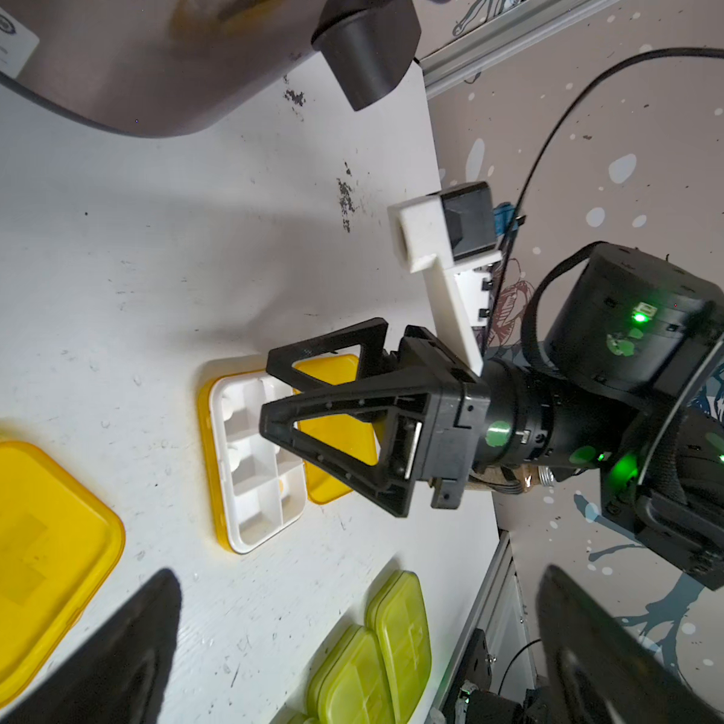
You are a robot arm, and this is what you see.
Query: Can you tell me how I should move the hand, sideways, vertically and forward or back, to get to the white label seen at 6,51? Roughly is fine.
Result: I can touch the white label seen at 6,51 with my fingertips by moving 115 millimetres to the left, 111 millimetres up and 99 millimetres forward.
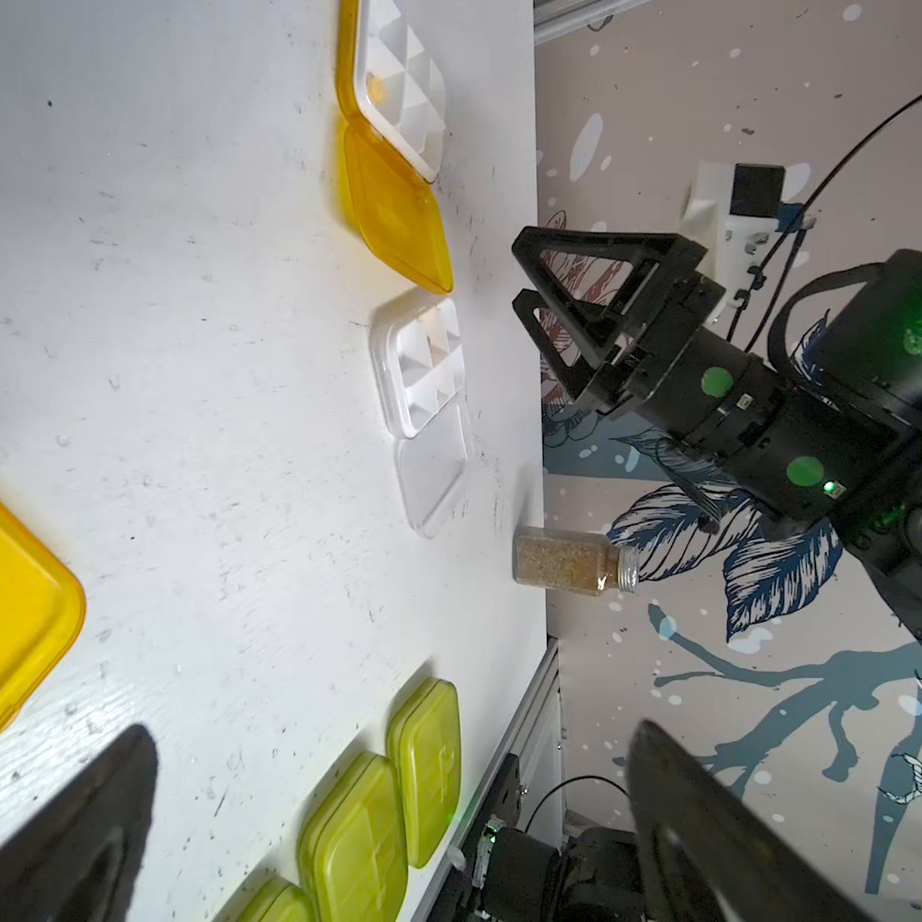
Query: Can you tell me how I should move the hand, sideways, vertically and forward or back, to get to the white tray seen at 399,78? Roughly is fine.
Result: I can touch the white tray seen at 399,78 with my fingertips by moving 7 millimetres to the right, 132 millimetres up and 290 millimetres forward.
